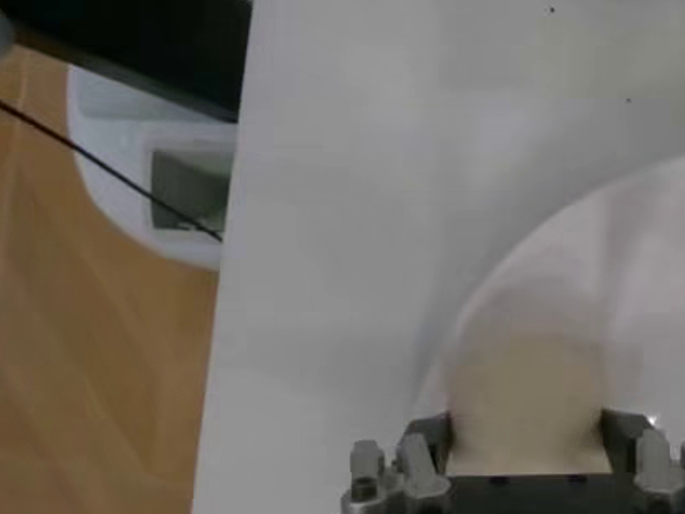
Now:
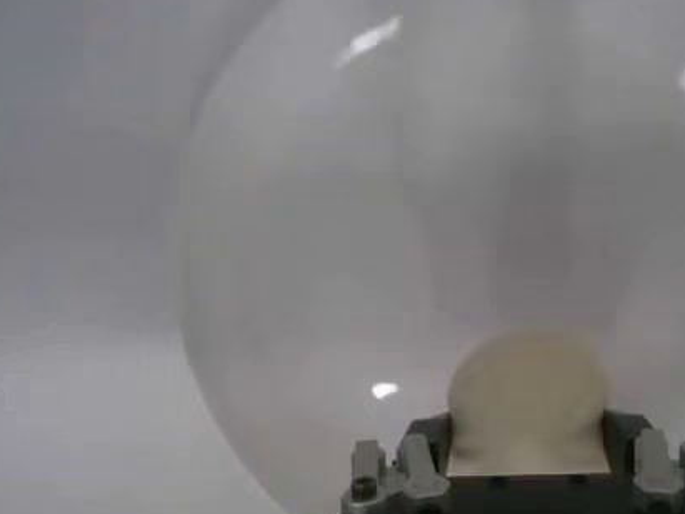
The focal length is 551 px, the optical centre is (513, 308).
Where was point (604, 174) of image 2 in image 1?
out of view
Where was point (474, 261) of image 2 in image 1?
out of view
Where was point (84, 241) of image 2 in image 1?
[313, 422]
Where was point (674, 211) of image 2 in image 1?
out of view
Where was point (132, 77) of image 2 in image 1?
[380, 266]
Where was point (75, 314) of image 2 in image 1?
[295, 494]
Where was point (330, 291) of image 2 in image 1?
hidden
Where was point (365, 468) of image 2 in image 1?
on the gripper
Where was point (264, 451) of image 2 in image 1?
out of view
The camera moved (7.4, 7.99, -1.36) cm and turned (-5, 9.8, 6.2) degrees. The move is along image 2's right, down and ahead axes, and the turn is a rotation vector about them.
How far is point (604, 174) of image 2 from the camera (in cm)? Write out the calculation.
In image 1: out of view, so can't triangulate
Depth ≈ 28.2 cm
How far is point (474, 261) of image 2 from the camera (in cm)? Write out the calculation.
In image 1: out of view, so can't triangulate
Depth ≈ 28.0 cm
